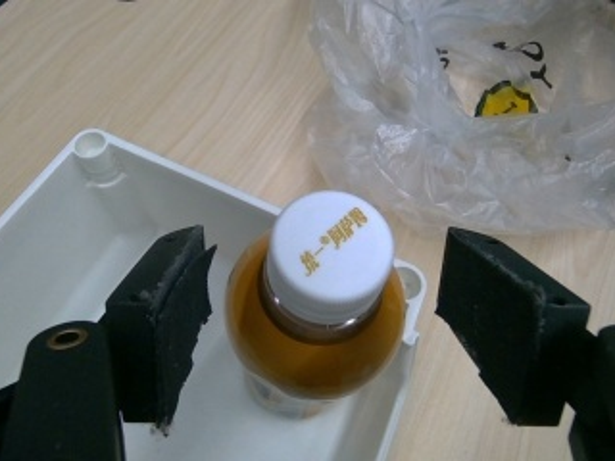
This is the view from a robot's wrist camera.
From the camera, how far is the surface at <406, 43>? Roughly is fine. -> 29 centimeters
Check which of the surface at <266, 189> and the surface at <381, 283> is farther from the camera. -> the surface at <266, 189>
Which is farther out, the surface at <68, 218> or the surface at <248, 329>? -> the surface at <68, 218>
